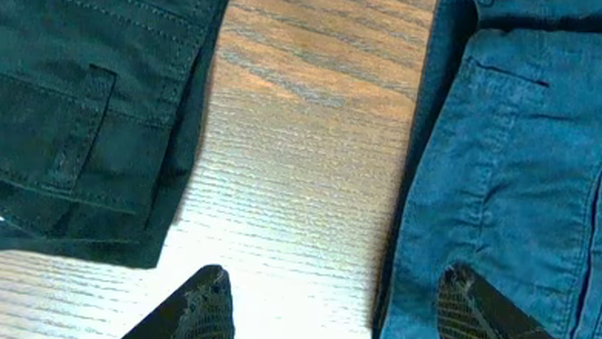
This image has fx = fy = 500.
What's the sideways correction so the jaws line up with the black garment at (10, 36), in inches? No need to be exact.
left 5 inches
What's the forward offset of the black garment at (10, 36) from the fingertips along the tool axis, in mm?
about 122 millimetres
